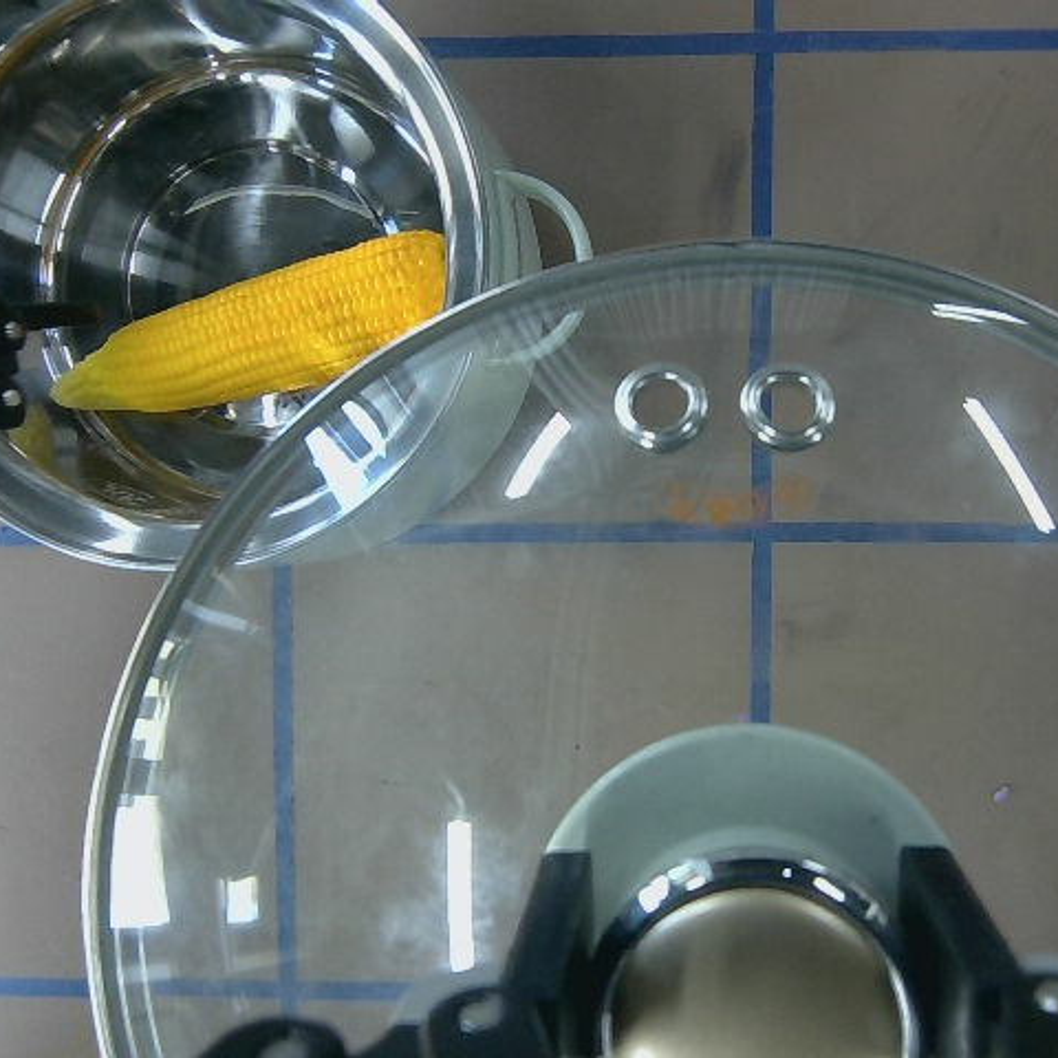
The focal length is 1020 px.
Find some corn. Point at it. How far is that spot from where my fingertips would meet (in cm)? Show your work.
Where the fingertips would meet: pixel (743, 905), depth ≈ 16.0 cm
Corn: pixel (287, 329), depth ≈ 41.4 cm
Forward = object depth − fingertip depth = 41.4 − 16.0 = 25.4 cm
Right of the fingertips ≈ -16.8 cm
Down from the fingertips ≈ -13.9 cm
Straight-line distance = √(forward² + right² + down²) = √(25.4² + (-16.8)² + (-13.9)²) = 33.5 cm
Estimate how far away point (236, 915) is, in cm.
20.3
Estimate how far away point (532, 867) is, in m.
0.30
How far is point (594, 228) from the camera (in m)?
0.50
